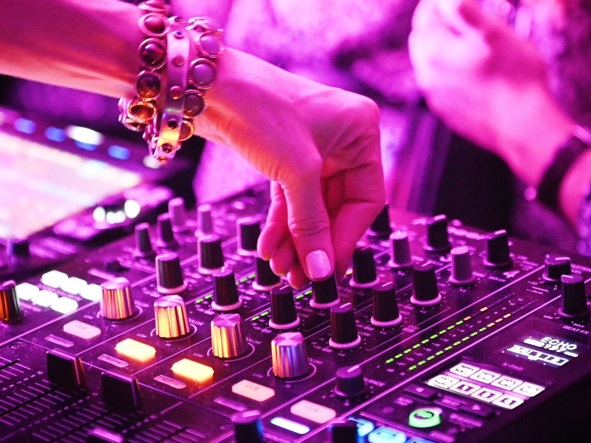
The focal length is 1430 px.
Q: What's your best estimate of how long the beaded bracelet seen at (171, 78) is (centimetres)?
A: Somewhere around 6.3 centimeters.
Q: Along the viewing direction, how far away is the beaded bracelet seen at (171, 78) (centimetres)?
A: 62.1 centimeters from the camera.
